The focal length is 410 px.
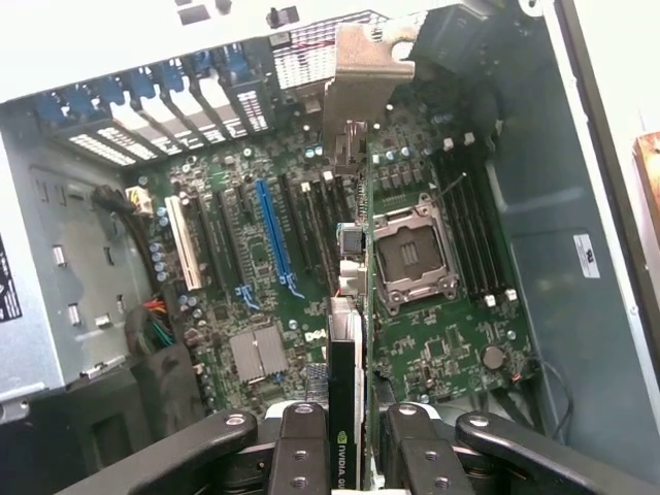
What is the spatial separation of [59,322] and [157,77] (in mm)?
163

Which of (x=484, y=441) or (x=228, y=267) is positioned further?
(x=228, y=267)

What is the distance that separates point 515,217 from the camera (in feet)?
1.169

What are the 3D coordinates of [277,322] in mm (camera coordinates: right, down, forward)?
(-47, 65, 375)

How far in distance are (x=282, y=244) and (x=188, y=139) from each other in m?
0.122

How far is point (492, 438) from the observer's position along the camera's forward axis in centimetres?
9.1

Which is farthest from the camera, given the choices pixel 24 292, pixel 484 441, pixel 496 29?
pixel 496 29

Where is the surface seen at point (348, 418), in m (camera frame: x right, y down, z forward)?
(0.006, 0.050, 0.123)

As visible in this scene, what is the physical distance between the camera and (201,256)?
373 millimetres

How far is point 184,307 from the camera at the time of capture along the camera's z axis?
1.204 feet

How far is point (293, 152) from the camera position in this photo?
14.92 inches

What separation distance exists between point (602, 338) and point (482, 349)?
0.383 ft

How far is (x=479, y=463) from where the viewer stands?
9.3 centimetres

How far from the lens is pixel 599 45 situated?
23.6 cm

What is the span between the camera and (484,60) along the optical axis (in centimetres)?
31.5

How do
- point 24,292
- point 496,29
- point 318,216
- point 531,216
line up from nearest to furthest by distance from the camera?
point 24,292 < point 496,29 < point 531,216 < point 318,216

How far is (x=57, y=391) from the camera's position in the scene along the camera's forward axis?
0.741 feet

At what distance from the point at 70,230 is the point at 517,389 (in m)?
0.405

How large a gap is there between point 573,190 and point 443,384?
205 mm

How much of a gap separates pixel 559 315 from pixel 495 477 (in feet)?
0.901

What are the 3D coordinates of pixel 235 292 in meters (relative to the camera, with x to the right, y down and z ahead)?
(-0.086, 0.037, 0.374)

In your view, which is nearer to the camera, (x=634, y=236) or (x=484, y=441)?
(x=484, y=441)
